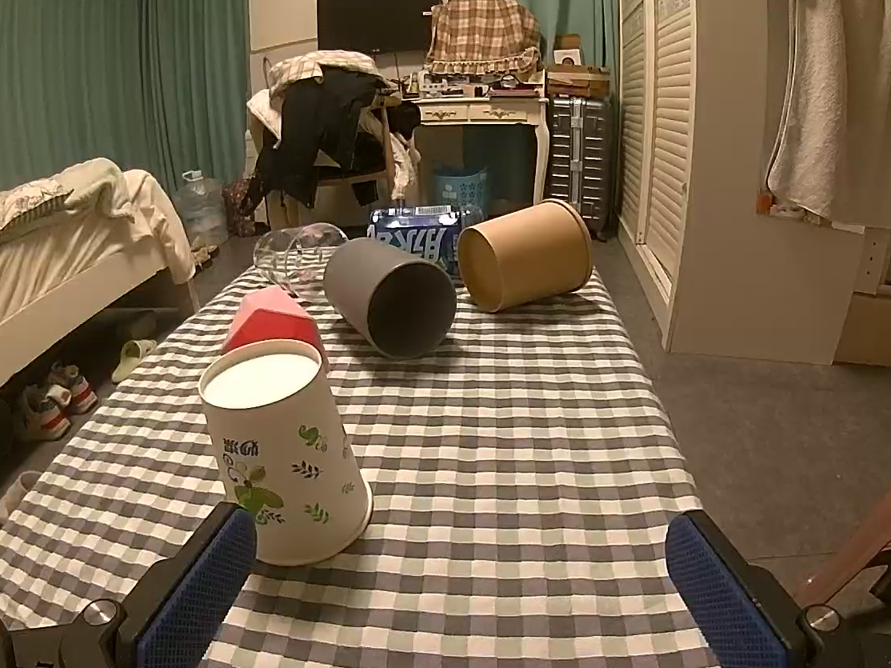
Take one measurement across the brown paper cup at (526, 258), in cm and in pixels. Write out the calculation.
Real size ≈ 7.4 cm
Edge pixels: (510, 213), (540, 299)
Size in pixels = √((540 - 510)² + (299 - 213)²) = 91 px
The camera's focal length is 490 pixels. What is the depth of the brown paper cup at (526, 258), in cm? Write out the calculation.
Distance = focal length × real size / size in pixels = 490 × 7.4 / 91 = 39.8 cm
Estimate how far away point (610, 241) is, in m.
2.341
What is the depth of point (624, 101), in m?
2.149
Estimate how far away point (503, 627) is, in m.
0.169
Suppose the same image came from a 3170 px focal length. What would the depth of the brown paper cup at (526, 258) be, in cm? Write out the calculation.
Distance = focal length × real size / size in pixels = 3170 × 7.4 / 91 = 257.8 cm
